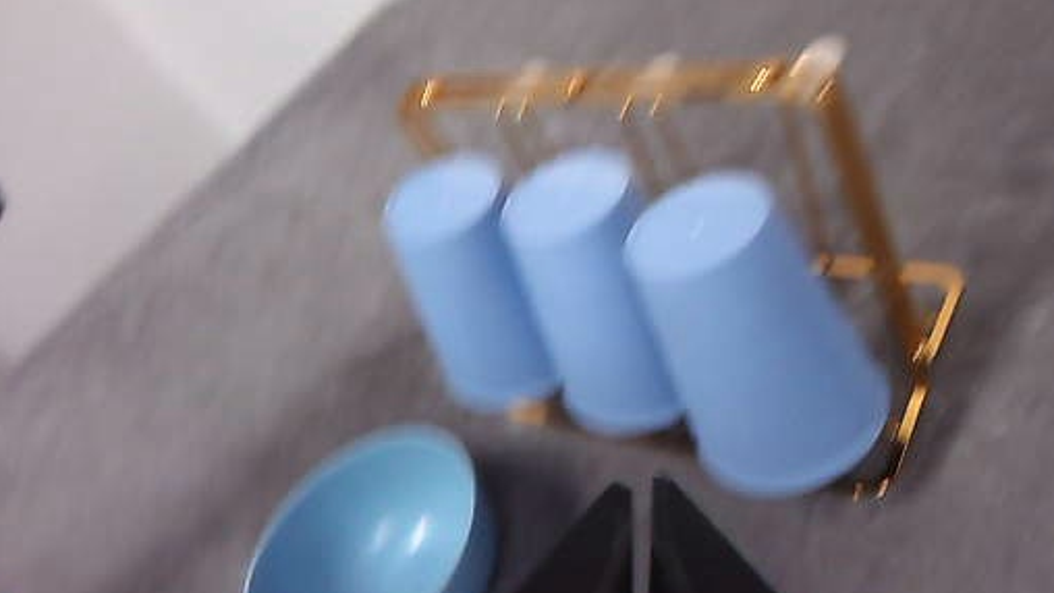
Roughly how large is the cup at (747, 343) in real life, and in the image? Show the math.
Physical size ~ 12.6 cm
Opposite edges: (659, 200), (831, 479)
Size in the image = sqrt((831 - 659)**2 + (479 - 200)**2) = 328 px
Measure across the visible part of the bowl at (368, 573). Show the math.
Physical size ~ 11.8 cm
Opposite edges: (254, 554), (494, 554)
Size in the image = 494 - 254 = 240 px
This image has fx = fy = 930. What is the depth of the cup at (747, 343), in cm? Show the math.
Depth = focal length * physical size / size in the image = 930 * 12.6 / 328 = 35.7 cm
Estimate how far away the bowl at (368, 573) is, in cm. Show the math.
Depth = focal length * physical size / size in the image = 930 * 11.8 / 240 = 45.7 cm
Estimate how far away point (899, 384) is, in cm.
43.1
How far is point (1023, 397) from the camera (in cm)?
40.1
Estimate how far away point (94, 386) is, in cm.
74.3
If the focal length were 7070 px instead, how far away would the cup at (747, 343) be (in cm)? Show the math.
Depth = focal length * physical size / size in the image = 7070 * 12.6 / 328 = 271.6 cm
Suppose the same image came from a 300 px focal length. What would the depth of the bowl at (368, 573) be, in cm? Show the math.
Depth = focal length * physical size / size in the image = 300 * 11.8 / 240 = 14.8 cm
